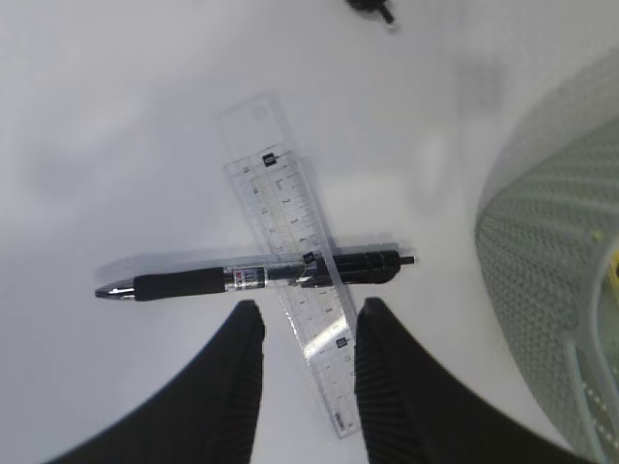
Input: If the ruler seen at (267,178) and the black pen seen at (379,266) traded places in a tray, with the ruler seen at (267,178) moving to where the black pen seen at (379,266) is, which way in the image would the ruler seen at (267,178) move, left or right?
Output: right
Input: Taking image rows numbered from the bottom, is the row of the ruler seen at (267,178) minus the row of the black pen seen at (379,266) negative or positive?
Output: positive
Input: If I tell you to grab whichever is farther left in the image, which do you take, the black pen seen at (379,266) or the ruler seen at (267,178)?
Output: the ruler
